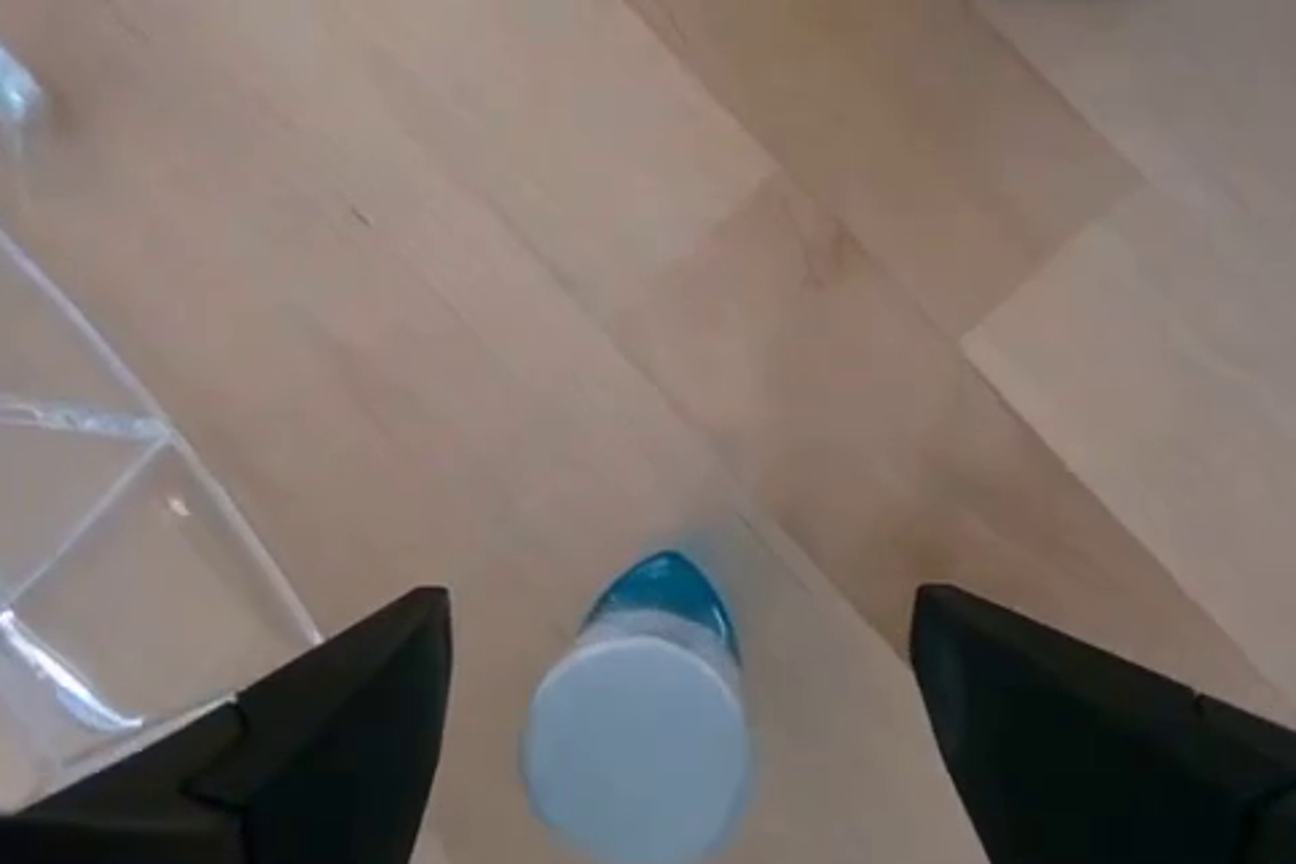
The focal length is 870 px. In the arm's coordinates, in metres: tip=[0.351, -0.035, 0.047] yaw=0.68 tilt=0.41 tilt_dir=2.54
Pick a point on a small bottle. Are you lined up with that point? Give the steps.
Small bottle: pixel (634, 755)
Going straight down, the gripper lands at: (695, 625)
Offset right in the picture ≈ -0.005 m
Offset up in the picture ≈ -0.009 m
Picture right, in the arm's axes = (cos(yaw), sin(yaw)) = (cos(0.68), sin(0.68)) = (0.778, 0.629)
Picture up, in the arm's axes = (-sin(yaw), cos(yaw)) = (-0.629, 0.778)
Move = offset right × picture right + offset up × picture up = -0.005 × (0.778, 0.629) + (-0.009) × (-0.629, 0.778) = (0.002, -0.010) m
Goal = tip + move = (0.351, -0.035) + (0.002, -0.010) = (0.353, -0.045) m
Distance to move = √(0.002² + (-0.010)²) = 0.010 m
Lined up (within 0.02 m)? 0.010 < 0.02, so yes
